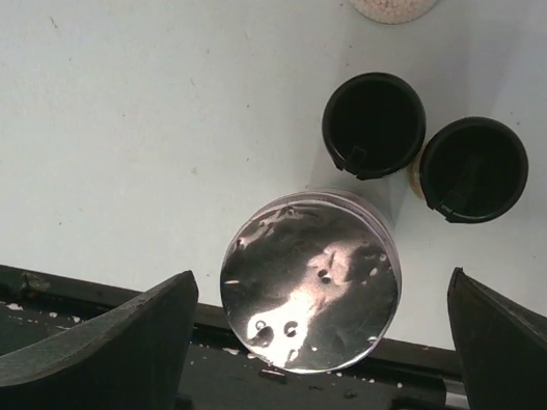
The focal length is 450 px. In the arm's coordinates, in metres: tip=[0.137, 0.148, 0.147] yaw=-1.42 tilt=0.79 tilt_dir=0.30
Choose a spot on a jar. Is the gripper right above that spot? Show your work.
Jar: pixel (311, 282)
Spot straight below the gripper: (320, 286)
Gap right in the image ≈ -0.003 m
Gap up in the image ≈ 0.002 m
Image right, in the arm's axes = (cos(yaw), sin(yaw)) = (cos(-1.42), sin(-1.42)) = (0.150, -0.989)
Image up, in the arm's axes = (-sin(yaw), cos(yaw)) = (0.989, 0.150)
Move = gap right · image right + gap up · image up = -0.003 · (0.150, -0.989) + 0.002 · (0.989, 0.150) = (0.002, 0.003) m
Target = tip + move = (0.137, 0.148) + (0.002, 0.003) = (0.139, 0.151) m
Distance to move = √(0.002² + 0.003²) = 0.004 m
Lined up (within 0.02 m)? 0.004 < 0.02, so yes
